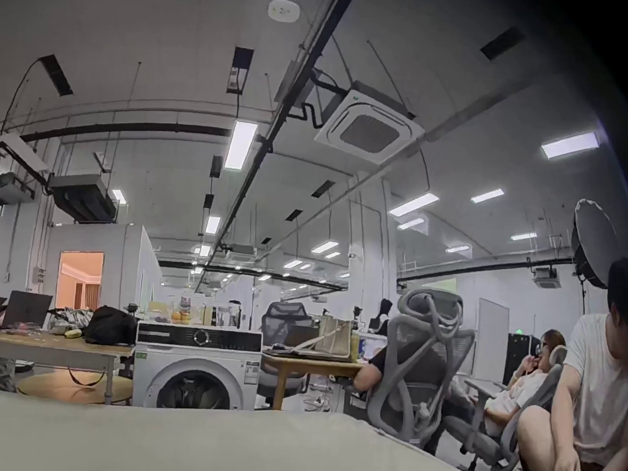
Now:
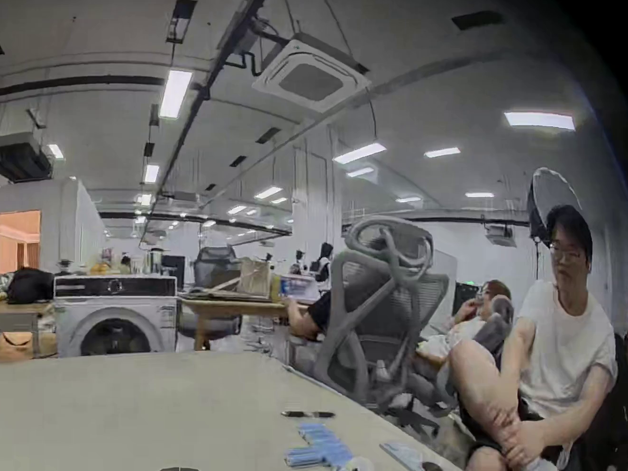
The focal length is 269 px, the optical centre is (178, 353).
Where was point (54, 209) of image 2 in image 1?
[116, 253]
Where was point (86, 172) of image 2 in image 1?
[148, 220]
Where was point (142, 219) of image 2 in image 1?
[199, 270]
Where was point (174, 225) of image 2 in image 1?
[228, 277]
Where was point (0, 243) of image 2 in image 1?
[61, 280]
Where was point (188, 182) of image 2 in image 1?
[246, 235]
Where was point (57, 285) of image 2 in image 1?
[140, 329]
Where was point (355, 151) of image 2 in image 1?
[409, 203]
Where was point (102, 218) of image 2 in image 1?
[161, 267]
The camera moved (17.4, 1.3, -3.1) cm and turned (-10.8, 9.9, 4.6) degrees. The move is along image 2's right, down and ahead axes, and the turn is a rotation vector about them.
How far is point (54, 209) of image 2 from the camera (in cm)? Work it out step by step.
Match in image 1: (116, 253)
Lens distortion: too large to triangulate
Depth ≈ 506.1 cm
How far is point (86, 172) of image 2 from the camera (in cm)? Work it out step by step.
Match in image 1: (148, 220)
Lens distortion: too large to triangulate
Depth ≈ 660.9 cm
